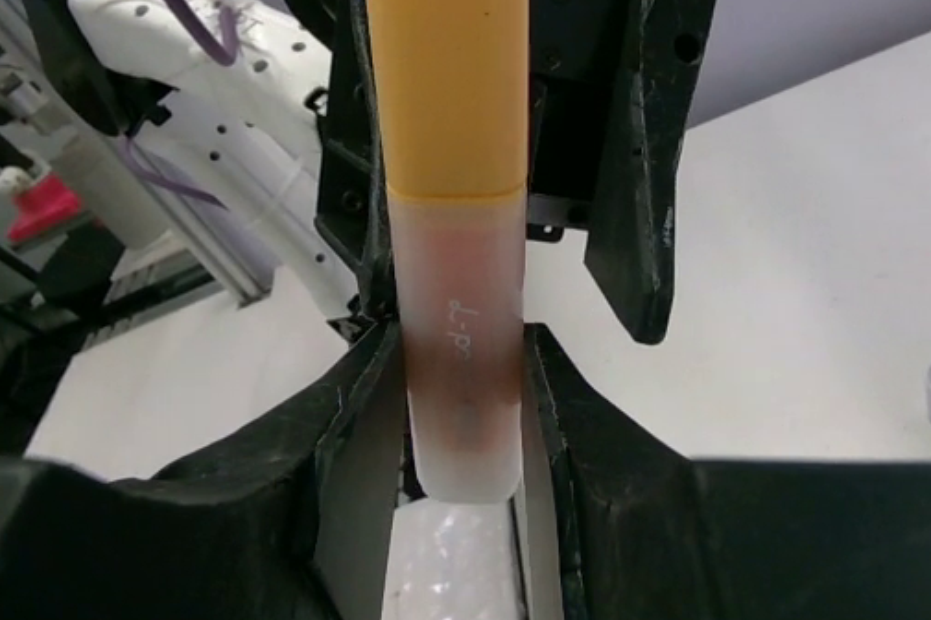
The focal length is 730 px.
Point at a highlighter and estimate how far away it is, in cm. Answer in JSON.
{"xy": [447, 194], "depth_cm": 11.8}
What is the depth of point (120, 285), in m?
1.090
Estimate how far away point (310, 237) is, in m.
0.517
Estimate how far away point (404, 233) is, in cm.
12.5
